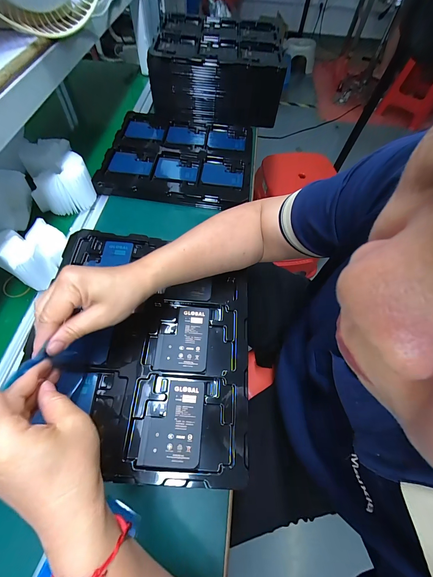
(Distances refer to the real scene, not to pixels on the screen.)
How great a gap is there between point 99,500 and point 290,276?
0.418m

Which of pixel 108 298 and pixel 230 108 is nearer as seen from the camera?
pixel 108 298

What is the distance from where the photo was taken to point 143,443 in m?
0.286

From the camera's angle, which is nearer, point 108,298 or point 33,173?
point 108,298

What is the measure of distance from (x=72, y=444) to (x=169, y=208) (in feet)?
1.447

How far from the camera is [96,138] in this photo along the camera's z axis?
105.8 centimetres

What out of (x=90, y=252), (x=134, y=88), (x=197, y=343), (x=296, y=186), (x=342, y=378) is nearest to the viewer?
(x=342, y=378)

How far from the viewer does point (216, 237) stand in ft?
1.104

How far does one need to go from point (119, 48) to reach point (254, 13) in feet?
4.977

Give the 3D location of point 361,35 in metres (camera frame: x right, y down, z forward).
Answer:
(0.899, -1.572, 1.588)

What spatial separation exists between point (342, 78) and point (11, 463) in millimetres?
2503

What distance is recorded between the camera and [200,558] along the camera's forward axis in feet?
0.929

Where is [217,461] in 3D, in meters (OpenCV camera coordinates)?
(0.001, 0.192, 0.285)

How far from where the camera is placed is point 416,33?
713mm

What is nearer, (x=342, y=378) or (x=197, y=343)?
(x=342, y=378)

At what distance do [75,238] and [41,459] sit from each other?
1.027 ft

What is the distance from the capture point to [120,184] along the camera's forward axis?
20.31 inches

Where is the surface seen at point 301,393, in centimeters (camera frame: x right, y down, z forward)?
(11.5, 14.1, 34.7)

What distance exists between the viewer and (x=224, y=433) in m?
0.299

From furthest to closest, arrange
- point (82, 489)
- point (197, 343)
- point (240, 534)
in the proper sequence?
1. point (240, 534)
2. point (197, 343)
3. point (82, 489)

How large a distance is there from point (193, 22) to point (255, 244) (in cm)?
68.4

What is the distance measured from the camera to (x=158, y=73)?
0.604 m

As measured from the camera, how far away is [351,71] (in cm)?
178.0
